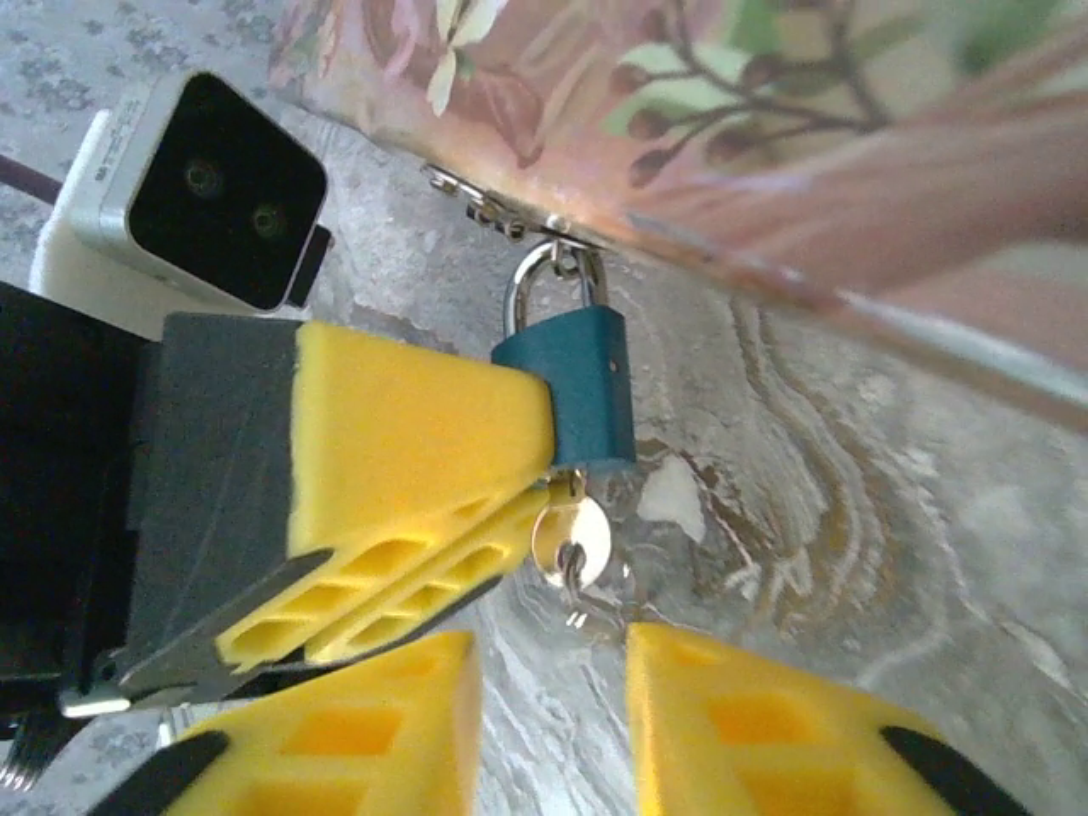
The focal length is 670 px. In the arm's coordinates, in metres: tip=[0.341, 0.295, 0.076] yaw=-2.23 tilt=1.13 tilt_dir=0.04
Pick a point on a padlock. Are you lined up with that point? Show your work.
Padlock: pixel (578, 383)
Spot straight below the gripper: (802, 646)
Gap right in the picture ~ 0.009 m, after correcting for the viewing angle (in raw pixels, the point is left of the landing spot)
Gap up in the picture ~ 0.040 m
Picture right, in the arm's axes = (cos(yaw), sin(yaw)) = (cos(-2.23), sin(-2.23)) = (-0.612, -0.790)
Picture up, in the arm's axes = (-sin(yaw), cos(yaw)) = (0.790, -0.612)
Move = gap right * picture right + gap up * picture up = 0.009 * (-0.612, -0.790) + 0.040 * (0.790, -0.612) = (0.026, -0.032) m
Goal = tip + move = (0.341, 0.295) + (0.026, -0.032) = (0.367, 0.263) m
Distance to move = sqrt(0.026**2 + (-0.032)**2) = 0.041 m
Lined up (within 0.02 m)? 0.041 >= 0.02, so no
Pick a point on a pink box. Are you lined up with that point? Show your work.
Pink box: pixel (765, 119)
Spot straight below the gripper: (802, 646)
Gap right in the picture ~ 0.061 m, after correcting for the viewing angle (in raw pixels, the point is left of the landing spot)
Gap up in the picture ~ 0.036 m
Picture right, in the arm's axes = (cos(yaw), sin(yaw)) = (cos(-2.23), sin(-2.23)) = (-0.612, -0.790)
Picture up, in the arm's axes = (-sin(yaw), cos(yaw)) = (0.790, -0.612)
Move = gap right * picture right + gap up * picture up = 0.061 * (-0.612, -0.790) + 0.036 * (0.790, -0.612) = (-0.009, -0.070) m
Goal = tip + move = (0.341, 0.295) + (-0.009, -0.070) = (0.332, 0.225) m
Distance to move = sqrt((-0.009)**2 + (-0.070)**2) = 0.071 m
Lined up (within 0.02 m)? 0.071 >= 0.02, so no
